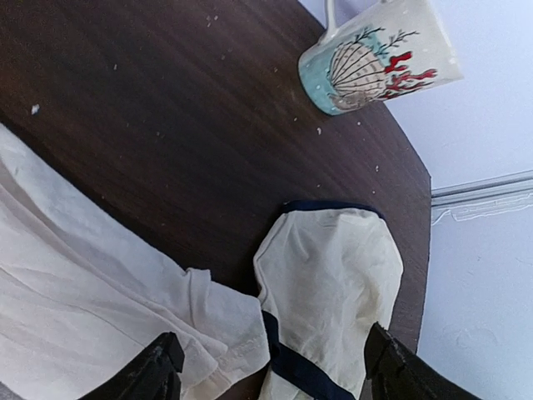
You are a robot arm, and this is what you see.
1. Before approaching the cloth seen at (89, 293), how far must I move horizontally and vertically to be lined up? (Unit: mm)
left 78, up 10
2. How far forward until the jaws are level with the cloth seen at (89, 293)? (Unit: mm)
11
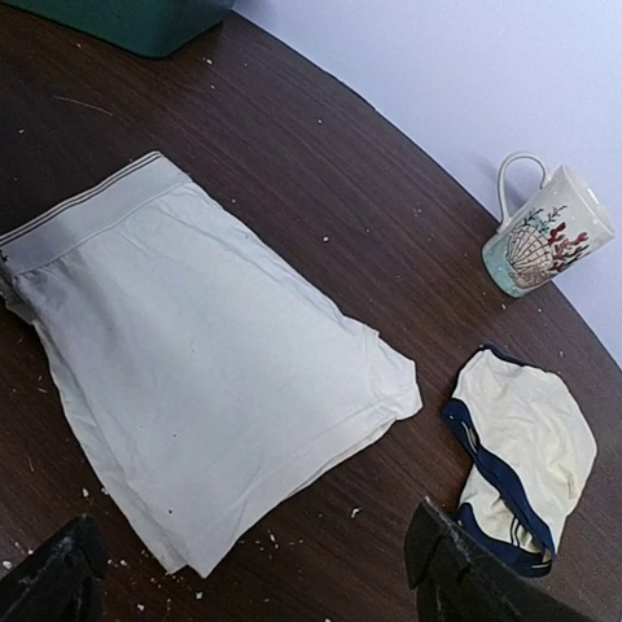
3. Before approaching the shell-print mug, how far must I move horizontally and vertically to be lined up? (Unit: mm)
right 297, up 23
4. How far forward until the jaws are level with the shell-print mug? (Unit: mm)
286
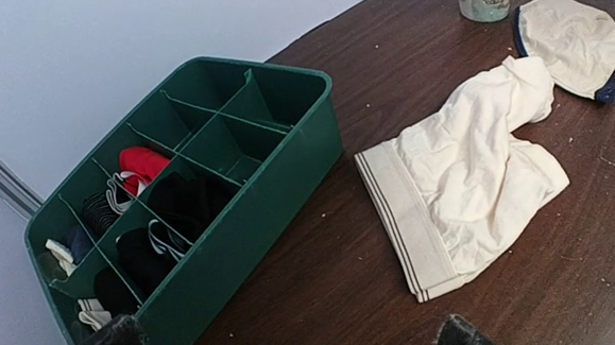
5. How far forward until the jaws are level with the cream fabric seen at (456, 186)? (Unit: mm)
164
